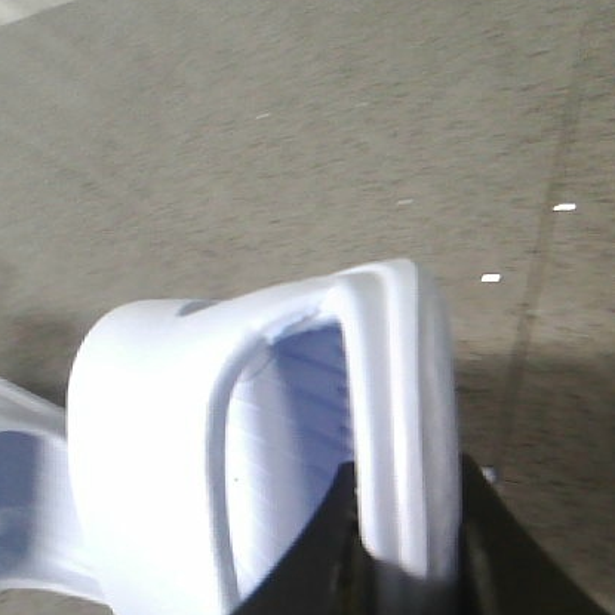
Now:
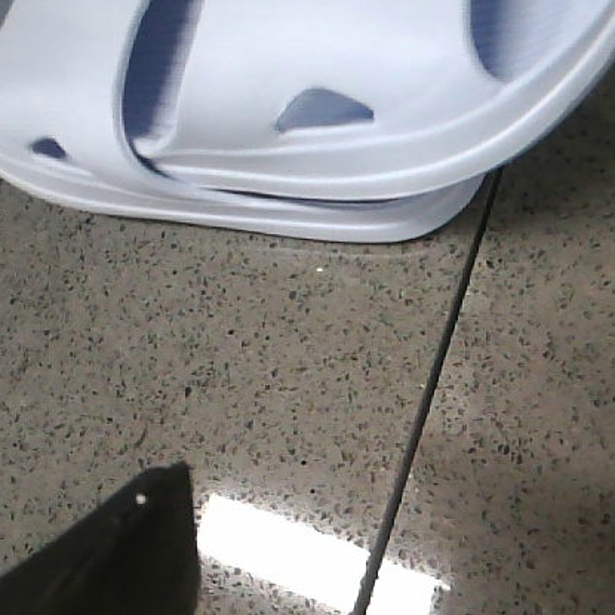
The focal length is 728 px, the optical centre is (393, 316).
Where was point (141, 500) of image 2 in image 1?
on the gripper
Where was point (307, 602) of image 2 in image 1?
out of view
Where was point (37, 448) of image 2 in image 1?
out of view
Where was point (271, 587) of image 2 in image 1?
out of view
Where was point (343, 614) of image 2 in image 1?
out of view
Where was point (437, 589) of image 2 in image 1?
out of view
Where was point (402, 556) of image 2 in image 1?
out of view
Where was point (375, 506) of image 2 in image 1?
out of view
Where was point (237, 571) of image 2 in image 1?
out of view
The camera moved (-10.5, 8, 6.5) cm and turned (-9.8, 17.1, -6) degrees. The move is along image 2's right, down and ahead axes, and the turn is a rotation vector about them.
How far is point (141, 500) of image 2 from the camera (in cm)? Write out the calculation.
In image 1: it moves with the camera, so can't triangulate
Estimated depth ≈ 9.9 cm
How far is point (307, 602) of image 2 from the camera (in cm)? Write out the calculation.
In image 1: out of view, so can't triangulate
Estimated depth ≈ 25.1 cm
